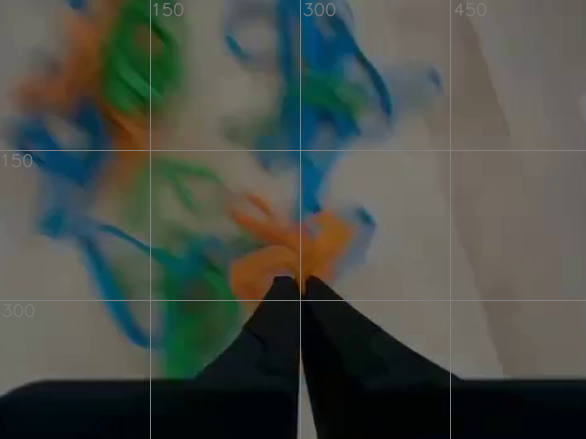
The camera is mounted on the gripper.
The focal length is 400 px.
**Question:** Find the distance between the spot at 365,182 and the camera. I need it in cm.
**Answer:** 22.2 cm

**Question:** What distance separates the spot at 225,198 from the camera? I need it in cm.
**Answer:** 21.6 cm

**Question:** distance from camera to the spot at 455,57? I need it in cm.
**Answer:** 23.1 cm

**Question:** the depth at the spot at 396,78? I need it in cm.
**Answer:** 22.8 cm

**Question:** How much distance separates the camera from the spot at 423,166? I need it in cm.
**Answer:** 22.5 cm

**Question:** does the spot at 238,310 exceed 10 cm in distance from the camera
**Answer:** Yes

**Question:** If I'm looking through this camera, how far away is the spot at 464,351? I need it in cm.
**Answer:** 21.8 cm

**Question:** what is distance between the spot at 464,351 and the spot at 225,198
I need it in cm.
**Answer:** 15.1 cm

